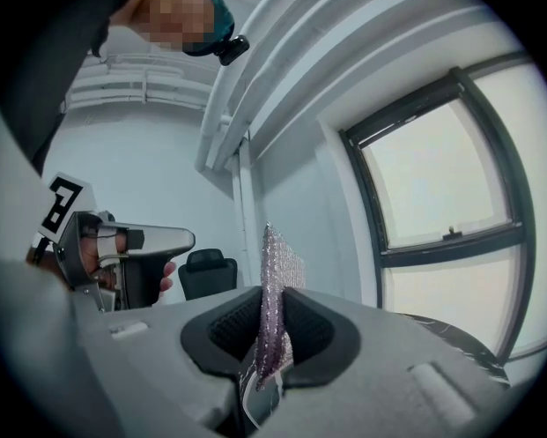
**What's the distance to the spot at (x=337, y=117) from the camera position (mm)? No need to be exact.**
685 millimetres

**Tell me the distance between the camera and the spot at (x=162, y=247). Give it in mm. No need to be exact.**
117 millimetres

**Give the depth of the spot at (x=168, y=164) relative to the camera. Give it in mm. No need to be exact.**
1143 millimetres

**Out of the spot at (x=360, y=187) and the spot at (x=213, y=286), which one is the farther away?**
The spot at (x=213, y=286)

